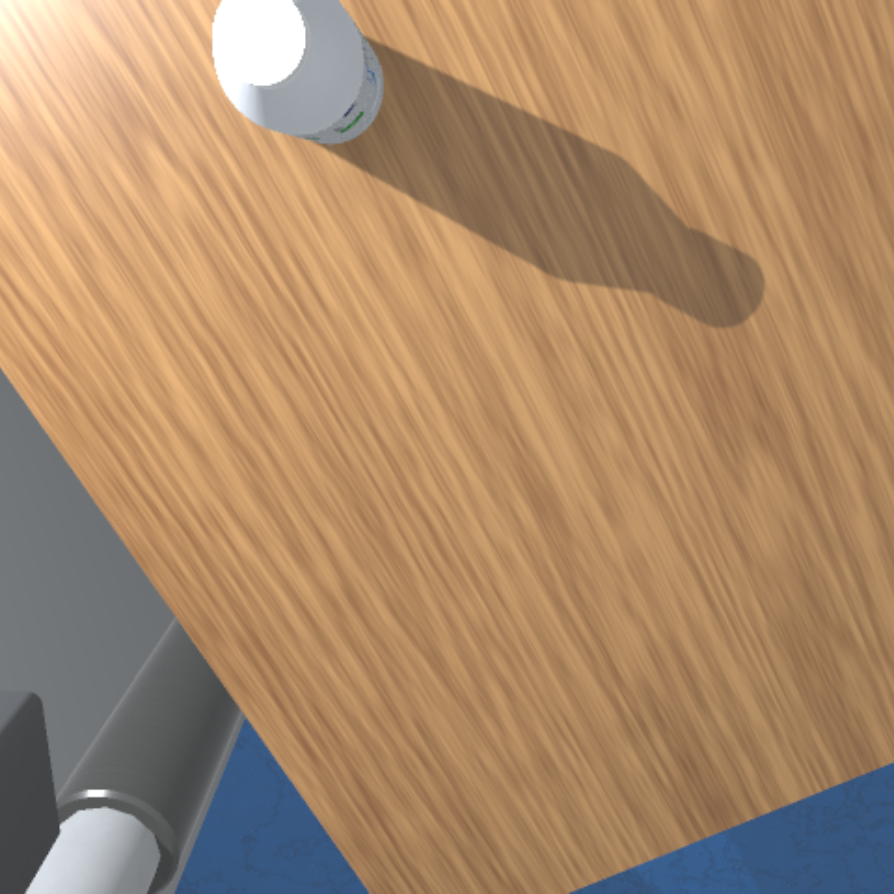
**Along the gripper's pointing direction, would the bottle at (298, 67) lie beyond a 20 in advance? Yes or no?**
no

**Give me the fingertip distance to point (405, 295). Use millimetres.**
About 374 mm straight-line.

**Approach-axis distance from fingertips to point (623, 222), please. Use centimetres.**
I'd say 37.2 cm.

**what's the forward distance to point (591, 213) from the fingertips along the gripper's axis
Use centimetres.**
About 37.2 cm.

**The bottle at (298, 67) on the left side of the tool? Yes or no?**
yes

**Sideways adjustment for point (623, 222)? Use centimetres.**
7.9 cm to the right, approximately.

